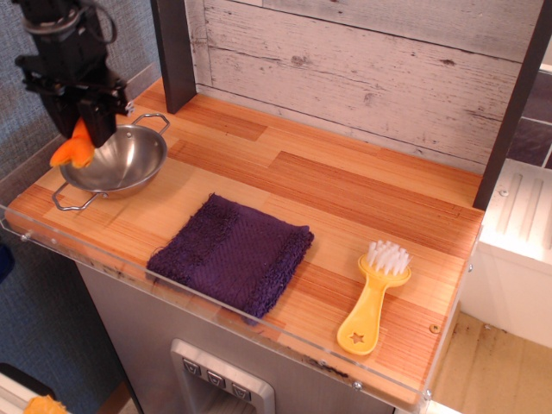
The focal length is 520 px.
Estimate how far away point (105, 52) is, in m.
0.427
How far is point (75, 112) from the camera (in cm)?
45.5
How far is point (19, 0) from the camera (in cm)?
35.9
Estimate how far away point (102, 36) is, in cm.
41.7
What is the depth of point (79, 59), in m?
0.401
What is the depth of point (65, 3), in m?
0.371
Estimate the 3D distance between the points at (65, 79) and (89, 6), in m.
0.058
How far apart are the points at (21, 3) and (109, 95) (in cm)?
8.9
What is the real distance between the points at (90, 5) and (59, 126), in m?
0.108
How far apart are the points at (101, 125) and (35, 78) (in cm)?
7.2
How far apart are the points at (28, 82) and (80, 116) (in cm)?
4.9
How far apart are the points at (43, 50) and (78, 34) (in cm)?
2.9
